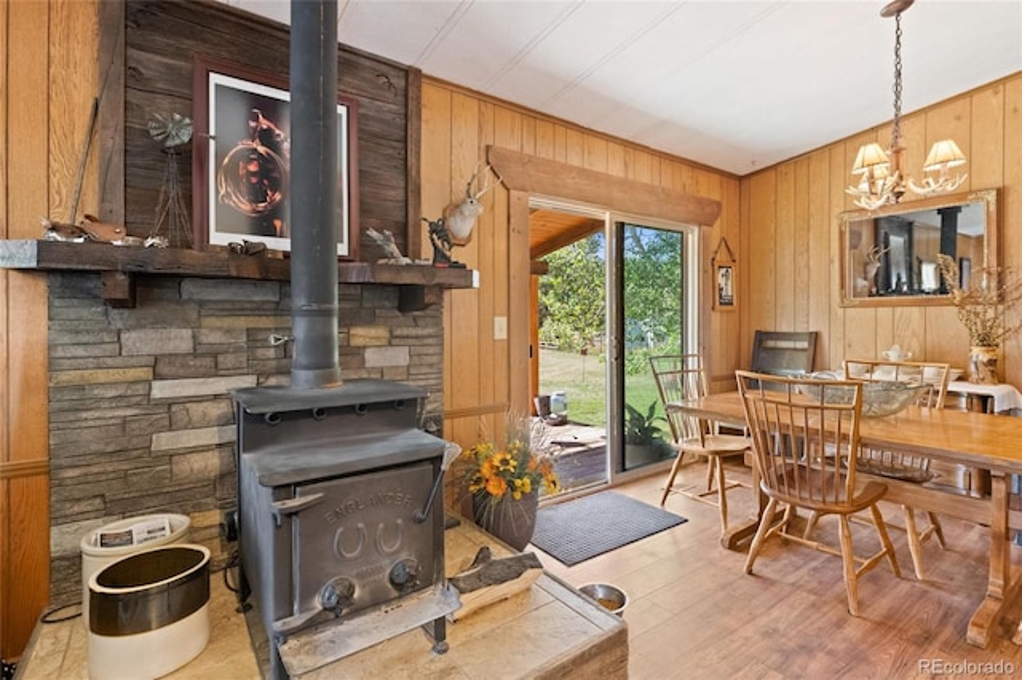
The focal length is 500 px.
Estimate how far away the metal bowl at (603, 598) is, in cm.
214.6
